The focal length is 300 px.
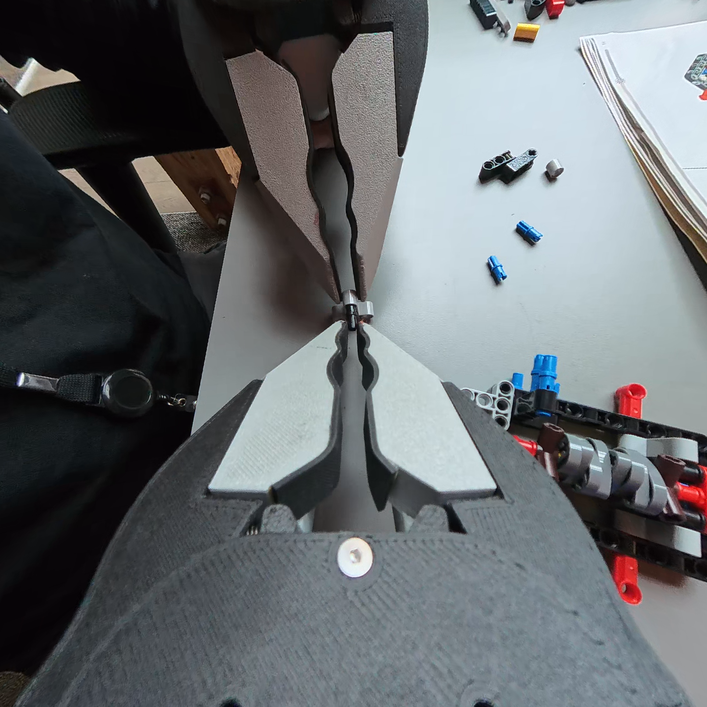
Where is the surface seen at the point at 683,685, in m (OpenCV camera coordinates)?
(0.122, 0.123, 0.110)

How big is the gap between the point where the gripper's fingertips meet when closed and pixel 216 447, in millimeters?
94

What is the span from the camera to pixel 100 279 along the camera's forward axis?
0.192 metres

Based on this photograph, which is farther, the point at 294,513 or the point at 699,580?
the point at 699,580

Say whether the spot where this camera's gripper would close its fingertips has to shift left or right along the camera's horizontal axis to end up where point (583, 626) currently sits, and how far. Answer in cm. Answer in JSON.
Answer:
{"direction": "right", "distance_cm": 3.3}

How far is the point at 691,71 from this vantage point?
202 mm

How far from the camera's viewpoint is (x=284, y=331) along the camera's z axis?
6.79 inches

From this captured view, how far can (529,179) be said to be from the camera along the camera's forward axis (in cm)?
18.9

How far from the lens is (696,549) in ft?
0.335

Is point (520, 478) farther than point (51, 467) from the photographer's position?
No

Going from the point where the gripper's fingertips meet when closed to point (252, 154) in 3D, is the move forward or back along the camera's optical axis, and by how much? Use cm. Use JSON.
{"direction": "back", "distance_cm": 3.1}

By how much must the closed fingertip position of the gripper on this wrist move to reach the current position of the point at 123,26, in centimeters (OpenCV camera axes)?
(-15.9, -21.3, 5.3)

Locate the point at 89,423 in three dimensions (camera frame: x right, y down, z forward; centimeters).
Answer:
(-15.5, 4.1, 17.4)

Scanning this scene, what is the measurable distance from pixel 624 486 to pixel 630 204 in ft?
0.546

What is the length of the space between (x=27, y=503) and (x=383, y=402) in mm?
198

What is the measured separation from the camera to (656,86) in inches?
7.84

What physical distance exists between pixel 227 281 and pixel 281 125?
0.317 ft

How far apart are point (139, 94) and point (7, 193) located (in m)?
0.168

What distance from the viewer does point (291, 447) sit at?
7.3cm

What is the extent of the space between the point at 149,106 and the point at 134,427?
0.912 feet

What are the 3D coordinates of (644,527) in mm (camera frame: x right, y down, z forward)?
(116, 69, 118)

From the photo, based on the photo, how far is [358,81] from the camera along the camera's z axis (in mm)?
116

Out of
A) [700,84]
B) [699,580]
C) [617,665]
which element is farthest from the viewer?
[700,84]

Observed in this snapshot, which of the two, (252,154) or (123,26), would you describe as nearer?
(252,154)

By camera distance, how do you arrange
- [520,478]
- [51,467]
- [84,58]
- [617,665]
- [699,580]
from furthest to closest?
1. [84,58]
2. [51,467]
3. [699,580]
4. [520,478]
5. [617,665]

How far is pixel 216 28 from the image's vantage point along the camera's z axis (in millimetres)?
108

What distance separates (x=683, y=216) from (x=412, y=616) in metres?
0.239
